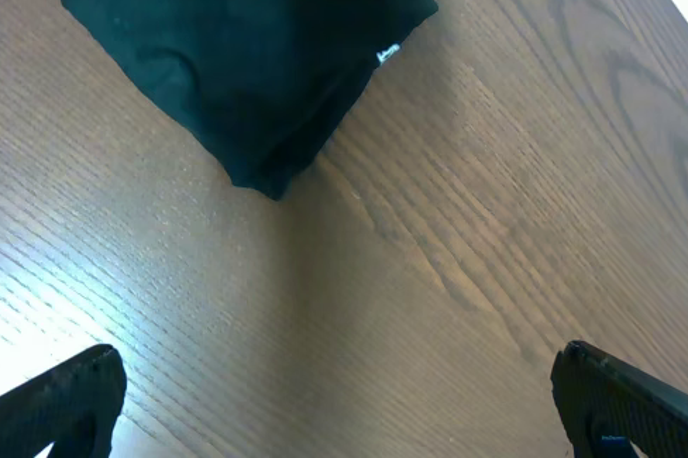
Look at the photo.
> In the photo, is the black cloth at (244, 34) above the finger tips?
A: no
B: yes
B
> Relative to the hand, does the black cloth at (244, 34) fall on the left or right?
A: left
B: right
A
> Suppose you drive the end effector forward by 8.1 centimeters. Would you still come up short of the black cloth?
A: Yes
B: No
A
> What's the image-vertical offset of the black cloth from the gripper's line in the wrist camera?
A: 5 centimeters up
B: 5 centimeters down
A
